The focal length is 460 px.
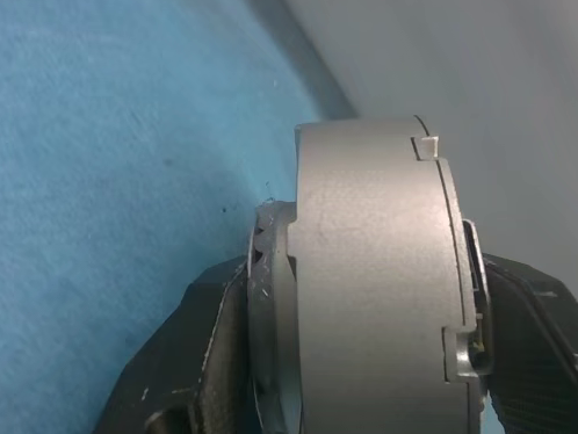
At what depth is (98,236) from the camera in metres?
0.11

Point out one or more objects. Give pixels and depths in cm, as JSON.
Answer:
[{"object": "housing", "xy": [375, 319], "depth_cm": 7.5}, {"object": "lid", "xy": [271, 332], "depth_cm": 8.4}]

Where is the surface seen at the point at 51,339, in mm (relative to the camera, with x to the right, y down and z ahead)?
(-45, 23, 87)

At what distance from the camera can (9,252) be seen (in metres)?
0.09

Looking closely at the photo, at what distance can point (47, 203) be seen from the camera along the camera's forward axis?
0.10m

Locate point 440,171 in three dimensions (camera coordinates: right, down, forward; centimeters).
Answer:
(3.0, -0.9, 9.0)

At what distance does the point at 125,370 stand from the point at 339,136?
0.208ft

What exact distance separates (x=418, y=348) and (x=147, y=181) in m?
0.10

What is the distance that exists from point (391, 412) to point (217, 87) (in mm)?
197

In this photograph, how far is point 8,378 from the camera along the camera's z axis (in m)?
0.08

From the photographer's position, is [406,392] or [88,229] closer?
[406,392]

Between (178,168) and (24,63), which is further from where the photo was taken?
(178,168)

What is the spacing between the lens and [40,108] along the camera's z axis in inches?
4.77

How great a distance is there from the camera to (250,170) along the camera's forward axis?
214 millimetres

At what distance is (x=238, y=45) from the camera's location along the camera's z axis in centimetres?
30.9

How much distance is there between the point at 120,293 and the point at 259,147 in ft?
0.48

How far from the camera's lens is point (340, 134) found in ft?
0.33

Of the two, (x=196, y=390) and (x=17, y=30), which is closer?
(x=196, y=390)
